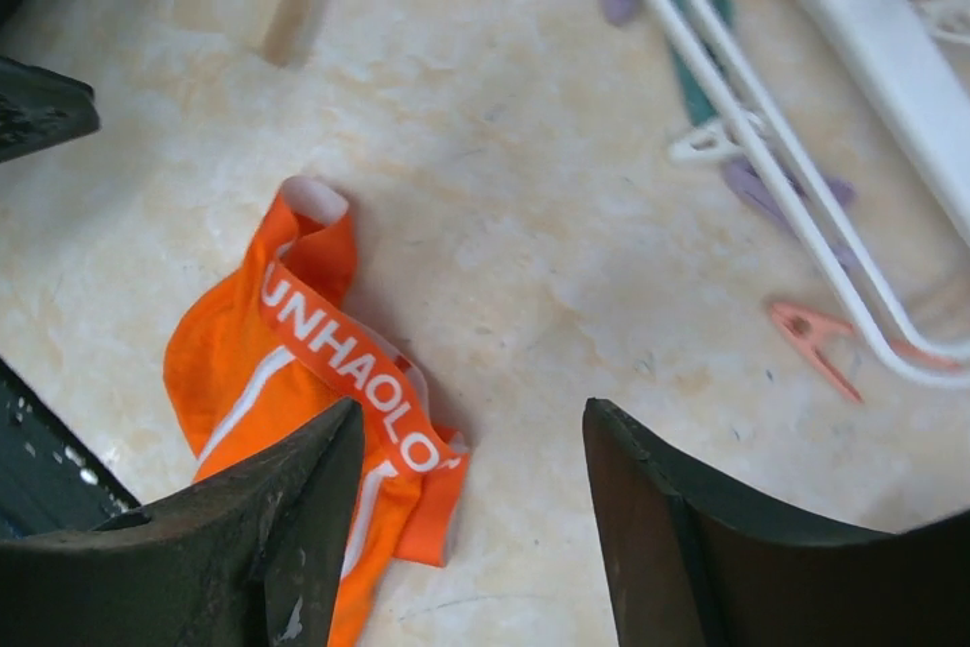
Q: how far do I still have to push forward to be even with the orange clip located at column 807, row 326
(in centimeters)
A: 10.1 cm
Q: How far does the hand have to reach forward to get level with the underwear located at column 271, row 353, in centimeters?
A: 8.9 cm
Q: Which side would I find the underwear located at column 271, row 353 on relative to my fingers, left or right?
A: left
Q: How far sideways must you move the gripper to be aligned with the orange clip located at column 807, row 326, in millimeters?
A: right: 157 mm
